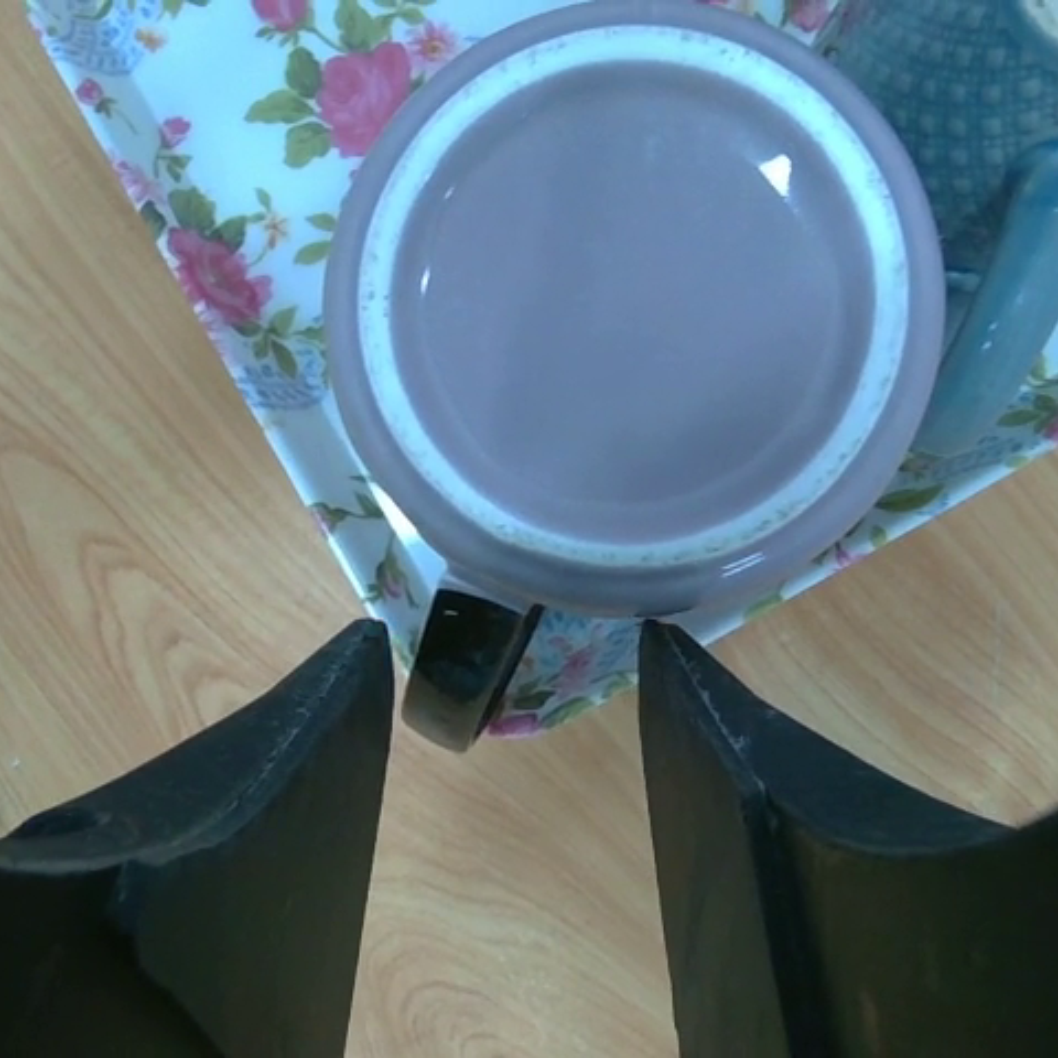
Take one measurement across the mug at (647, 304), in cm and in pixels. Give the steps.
Real size ≈ 7.9 cm
Opposite edges: (358, 453), (911, 168)
Size in pixels = √((911 − 358)² + (453 − 168)²) = 622 px
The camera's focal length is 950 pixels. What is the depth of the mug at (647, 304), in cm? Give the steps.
Depth = focal length × real size ÷ size in pixels = 950 × 7.9 ÷ 622 = 12.1 cm
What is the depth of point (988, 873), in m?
0.043
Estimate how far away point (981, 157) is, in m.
0.135
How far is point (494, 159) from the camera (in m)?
0.121
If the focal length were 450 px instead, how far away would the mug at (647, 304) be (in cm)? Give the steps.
Depth = focal length × real size ÷ size in pixels = 450 × 7.9 ÷ 622 = 5.7 cm
